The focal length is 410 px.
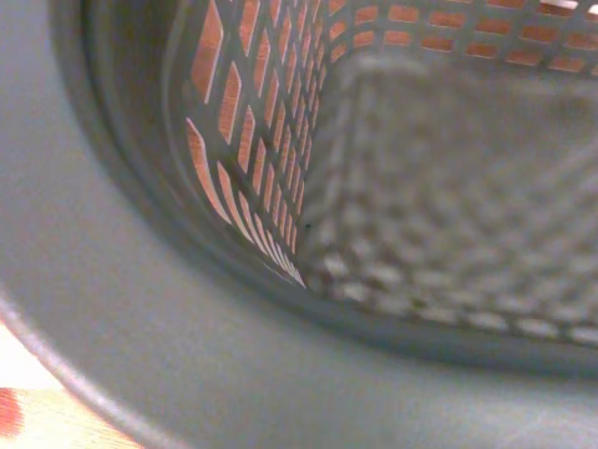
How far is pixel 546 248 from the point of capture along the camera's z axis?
0.981ft

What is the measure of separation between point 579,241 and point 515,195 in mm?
60

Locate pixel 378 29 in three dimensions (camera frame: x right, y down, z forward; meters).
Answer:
(0.066, -0.161, 0.330)

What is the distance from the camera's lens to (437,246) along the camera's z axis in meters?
0.301

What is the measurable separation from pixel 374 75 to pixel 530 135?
14.1 cm

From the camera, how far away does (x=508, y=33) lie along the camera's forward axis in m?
0.314

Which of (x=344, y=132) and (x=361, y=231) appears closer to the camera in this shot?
(x=361, y=231)

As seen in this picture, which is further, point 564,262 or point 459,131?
point 459,131

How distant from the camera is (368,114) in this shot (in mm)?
334

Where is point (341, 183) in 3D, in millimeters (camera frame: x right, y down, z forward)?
(34, -32, 317)

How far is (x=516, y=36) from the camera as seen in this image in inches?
12.41

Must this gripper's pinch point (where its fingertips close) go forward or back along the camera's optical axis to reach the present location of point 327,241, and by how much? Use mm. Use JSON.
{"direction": "forward", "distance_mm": 208}

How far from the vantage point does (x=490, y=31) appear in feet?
1.042

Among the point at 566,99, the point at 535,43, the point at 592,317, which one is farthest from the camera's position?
the point at 566,99

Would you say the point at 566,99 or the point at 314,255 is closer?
the point at 314,255

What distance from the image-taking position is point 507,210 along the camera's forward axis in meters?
0.309

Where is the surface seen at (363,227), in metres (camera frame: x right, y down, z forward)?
(0.049, 0.002, 0.307)

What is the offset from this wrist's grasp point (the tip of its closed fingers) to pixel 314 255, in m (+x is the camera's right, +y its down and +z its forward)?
(0.007, -0.011, 0.204)

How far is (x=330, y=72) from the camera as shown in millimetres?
340

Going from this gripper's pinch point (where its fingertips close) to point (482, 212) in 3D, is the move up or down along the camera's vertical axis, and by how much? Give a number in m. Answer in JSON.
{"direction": "up", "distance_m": 0.043}

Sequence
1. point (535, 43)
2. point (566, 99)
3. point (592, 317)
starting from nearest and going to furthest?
point (592, 317) → point (535, 43) → point (566, 99)

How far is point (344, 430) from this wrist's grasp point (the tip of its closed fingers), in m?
0.041

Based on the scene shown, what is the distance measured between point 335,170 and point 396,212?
58 millimetres

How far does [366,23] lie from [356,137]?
0.094 m

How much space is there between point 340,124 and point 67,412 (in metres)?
0.297

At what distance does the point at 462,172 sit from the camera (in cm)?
31.9

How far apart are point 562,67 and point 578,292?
191 millimetres
